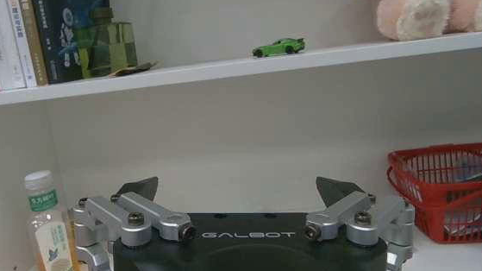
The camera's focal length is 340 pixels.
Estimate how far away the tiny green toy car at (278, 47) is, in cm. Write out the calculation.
Physical size: about 8.0 cm
Edges: (253, 50), (305, 44)
Size in pixels = sqrt((305 - 253)^2 + (50 - 44)^2) = 52 px
Depth = focal length * physical size / size in pixels = 340 * 8.0 / 52 = 52.3 cm
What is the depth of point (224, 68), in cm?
46.4
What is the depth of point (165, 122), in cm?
73.3
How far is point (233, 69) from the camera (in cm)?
46.3
